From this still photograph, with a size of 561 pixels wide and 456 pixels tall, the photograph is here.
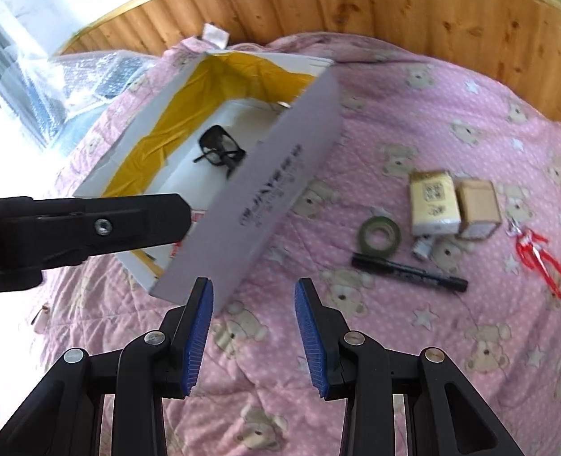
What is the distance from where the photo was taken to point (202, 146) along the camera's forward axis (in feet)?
1.34

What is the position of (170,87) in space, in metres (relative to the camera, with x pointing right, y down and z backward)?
(-0.160, -0.209, -0.349)

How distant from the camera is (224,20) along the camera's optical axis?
45.4 centimetres

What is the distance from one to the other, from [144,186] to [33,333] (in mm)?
396

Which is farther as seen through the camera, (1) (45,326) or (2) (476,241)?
(1) (45,326)

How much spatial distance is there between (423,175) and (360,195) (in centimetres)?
8.2

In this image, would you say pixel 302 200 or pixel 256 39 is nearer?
pixel 302 200

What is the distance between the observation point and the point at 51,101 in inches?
27.26

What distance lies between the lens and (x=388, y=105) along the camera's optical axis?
14.47 inches

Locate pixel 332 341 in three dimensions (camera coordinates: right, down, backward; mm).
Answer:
(17, 36, -81)

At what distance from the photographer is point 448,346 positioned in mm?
226

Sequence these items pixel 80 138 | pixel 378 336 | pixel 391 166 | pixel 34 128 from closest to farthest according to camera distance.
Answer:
pixel 378 336 → pixel 391 166 → pixel 80 138 → pixel 34 128

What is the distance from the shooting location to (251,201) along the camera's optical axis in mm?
261

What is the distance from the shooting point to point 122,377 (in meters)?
0.06

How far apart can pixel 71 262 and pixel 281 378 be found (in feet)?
0.81

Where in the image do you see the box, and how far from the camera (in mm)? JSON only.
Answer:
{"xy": [255, 204], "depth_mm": 268}

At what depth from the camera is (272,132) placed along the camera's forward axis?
238 mm

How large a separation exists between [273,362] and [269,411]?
55mm
